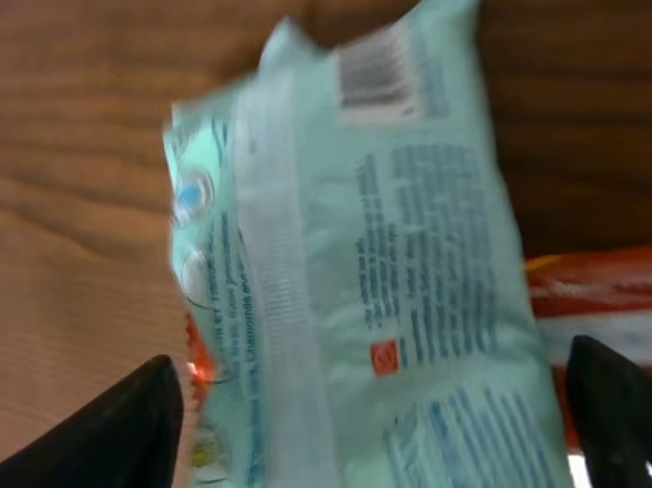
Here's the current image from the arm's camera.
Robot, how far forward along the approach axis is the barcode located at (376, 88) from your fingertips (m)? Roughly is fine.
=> about 0.03 m
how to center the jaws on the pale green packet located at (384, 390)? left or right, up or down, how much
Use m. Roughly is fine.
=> right: 0.00 m; up: 0.01 m
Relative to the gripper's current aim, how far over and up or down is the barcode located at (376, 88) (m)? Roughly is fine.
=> right: 0.00 m; up: 0.05 m
